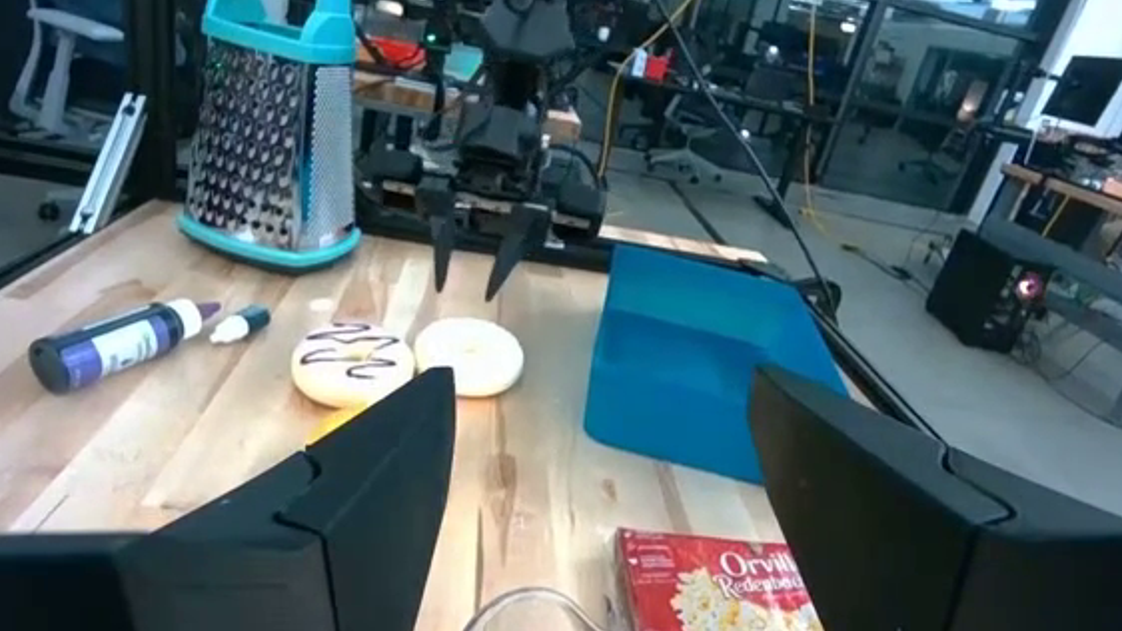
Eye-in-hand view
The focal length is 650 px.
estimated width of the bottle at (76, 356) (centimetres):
3.1
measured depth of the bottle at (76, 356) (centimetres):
38.0
